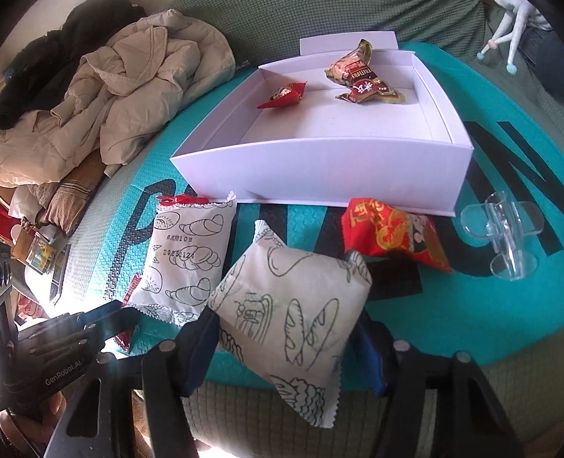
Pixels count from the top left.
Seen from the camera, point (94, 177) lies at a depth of 42.0 centimeters.
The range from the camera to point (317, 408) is 7.4 centimeters.
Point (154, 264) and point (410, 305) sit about 16.8 centimeters from each other.
